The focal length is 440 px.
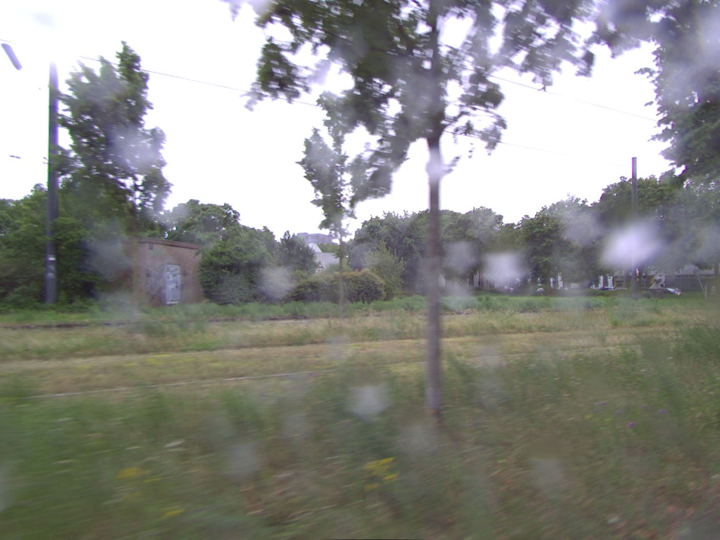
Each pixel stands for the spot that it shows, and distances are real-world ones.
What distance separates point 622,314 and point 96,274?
23.2 meters

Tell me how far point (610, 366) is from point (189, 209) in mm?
34781

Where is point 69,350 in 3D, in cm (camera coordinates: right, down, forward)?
(-606, 161, 950)

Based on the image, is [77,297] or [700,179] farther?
[77,297]

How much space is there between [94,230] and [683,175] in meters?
21.5

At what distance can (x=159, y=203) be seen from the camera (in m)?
12.3

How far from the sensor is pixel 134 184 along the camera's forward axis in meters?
11.7

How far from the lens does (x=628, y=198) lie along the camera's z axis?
44121 mm

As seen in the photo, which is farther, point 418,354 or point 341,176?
point 341,176

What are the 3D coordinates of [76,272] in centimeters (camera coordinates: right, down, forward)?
(-1284, 9, 2069)

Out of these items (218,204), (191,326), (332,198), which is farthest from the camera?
(218,204)

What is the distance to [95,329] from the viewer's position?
10815 millimetres

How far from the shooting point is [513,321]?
14.9m

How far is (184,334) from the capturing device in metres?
11.3

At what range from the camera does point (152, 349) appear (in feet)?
32.6

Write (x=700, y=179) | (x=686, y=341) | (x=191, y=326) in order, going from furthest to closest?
(x=191, y=326), (x=686, y=341), (x=700, y=179)

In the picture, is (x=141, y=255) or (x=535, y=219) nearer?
(x=141, y=255)

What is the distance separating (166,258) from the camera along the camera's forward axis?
78.3ft

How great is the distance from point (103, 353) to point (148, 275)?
1464 cm

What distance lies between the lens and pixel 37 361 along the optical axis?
26.7ft

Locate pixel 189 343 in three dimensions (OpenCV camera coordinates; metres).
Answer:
(-3.91, 1.63, 10.36)

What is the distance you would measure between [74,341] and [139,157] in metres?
4.65

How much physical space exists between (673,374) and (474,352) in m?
3.77
